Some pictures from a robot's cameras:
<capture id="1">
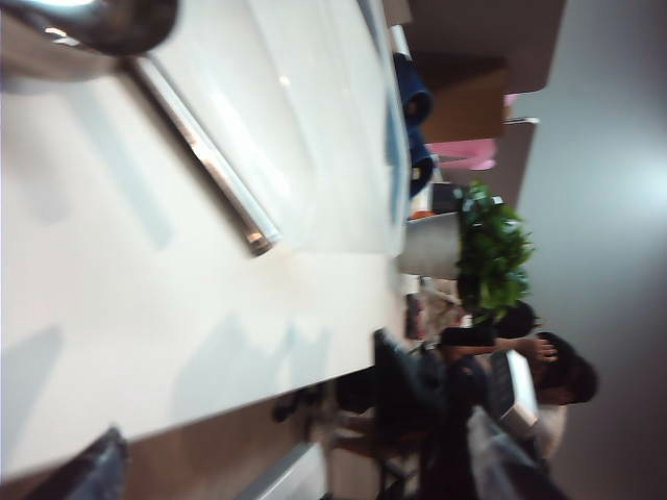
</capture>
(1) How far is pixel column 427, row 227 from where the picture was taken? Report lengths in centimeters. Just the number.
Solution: 101.0
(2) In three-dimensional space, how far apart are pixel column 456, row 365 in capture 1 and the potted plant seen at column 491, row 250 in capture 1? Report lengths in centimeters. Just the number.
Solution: 55.6
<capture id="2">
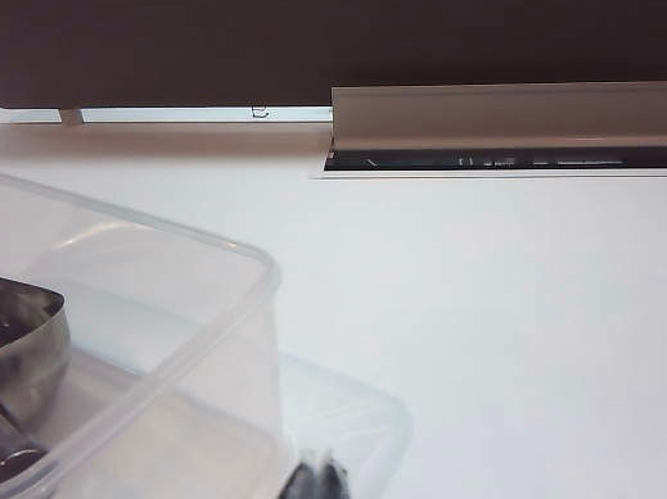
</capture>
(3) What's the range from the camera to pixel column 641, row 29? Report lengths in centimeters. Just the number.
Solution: 56.0
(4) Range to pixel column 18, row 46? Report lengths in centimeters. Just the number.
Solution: 65.2
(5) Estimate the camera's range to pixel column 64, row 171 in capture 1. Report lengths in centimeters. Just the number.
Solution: 21.9
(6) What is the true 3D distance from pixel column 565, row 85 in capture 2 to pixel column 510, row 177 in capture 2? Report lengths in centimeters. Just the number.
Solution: 13.6
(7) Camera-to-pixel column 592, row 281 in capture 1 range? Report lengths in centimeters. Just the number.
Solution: 332.2
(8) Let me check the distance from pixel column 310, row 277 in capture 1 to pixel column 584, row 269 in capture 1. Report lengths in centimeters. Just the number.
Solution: 330.8
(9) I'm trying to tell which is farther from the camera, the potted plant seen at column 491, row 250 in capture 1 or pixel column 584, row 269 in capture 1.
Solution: pixel column 584, row 269 in capture 1
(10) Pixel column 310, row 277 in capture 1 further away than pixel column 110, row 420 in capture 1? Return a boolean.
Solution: true
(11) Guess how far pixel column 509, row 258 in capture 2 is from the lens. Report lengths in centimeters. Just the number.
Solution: 40.6
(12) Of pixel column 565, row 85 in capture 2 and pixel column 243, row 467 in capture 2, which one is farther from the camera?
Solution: pixel column 565, row 85 in capture 2
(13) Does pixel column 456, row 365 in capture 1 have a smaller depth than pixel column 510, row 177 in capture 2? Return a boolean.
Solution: true
